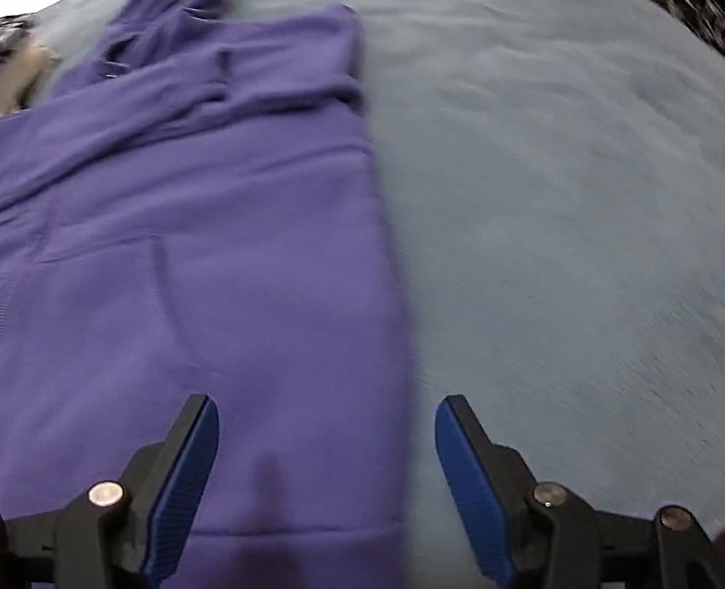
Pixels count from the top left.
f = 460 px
Question: Find the distance between the spot at (x=398, y=347) and the camera.
Answer: Depth: 199 millimeters.

Question: So is the spot at (x=298, y=74) further from the camera than 900 millimeters, would you say? (yes/no)
Answer: No

Question: The spot at (x=428, y=500) — depth?
Answer: Looks like 163 millimeters.

Question: When you look at this picture and think about how far things are from the camera, which would you say is nearer, the spot at (x=637, y=427) or the spot at (x=13, y=103)?
Answer: It looks like the spot at (x=637, y=427) is nearer.

Question: Which one is more distant from the lens: the spot at (x=598, y=461) or the spot at (x=157, y=458)?
Answer: The spot at (x=598, y=461), I'd say.

Question: How much distance lies between the spot at (x=637, y=427) and the spot at (x=598, y=461), point to point?
Answer: 25 millimeters or so.

